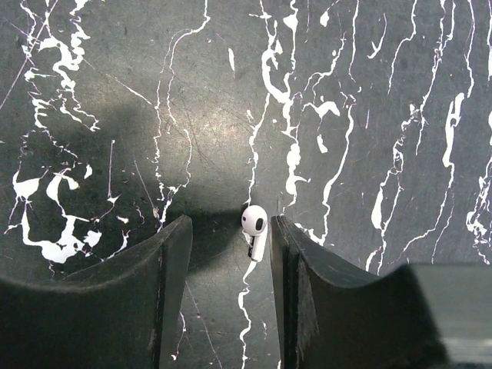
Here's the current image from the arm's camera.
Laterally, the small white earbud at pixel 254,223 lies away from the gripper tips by 1.2 centimetres to the right.
